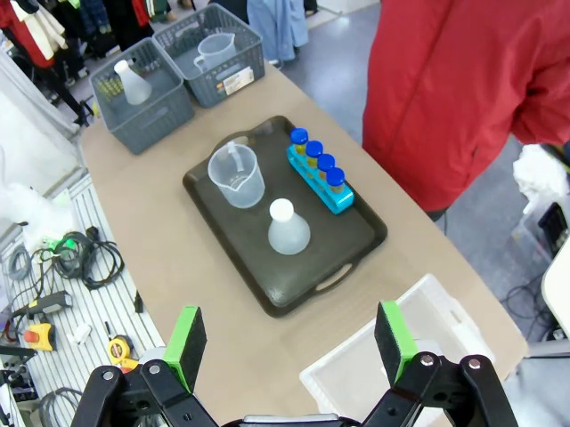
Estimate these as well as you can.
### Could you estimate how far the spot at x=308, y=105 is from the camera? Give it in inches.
30.8 inches

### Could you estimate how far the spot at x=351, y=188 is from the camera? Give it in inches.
25.2 inches

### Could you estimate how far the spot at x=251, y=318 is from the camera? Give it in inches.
24.0 inches

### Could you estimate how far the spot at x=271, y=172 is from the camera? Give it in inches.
28.2 inches

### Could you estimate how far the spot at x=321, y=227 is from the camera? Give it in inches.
25.8 inches

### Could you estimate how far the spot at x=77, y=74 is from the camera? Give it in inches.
89.9 inches

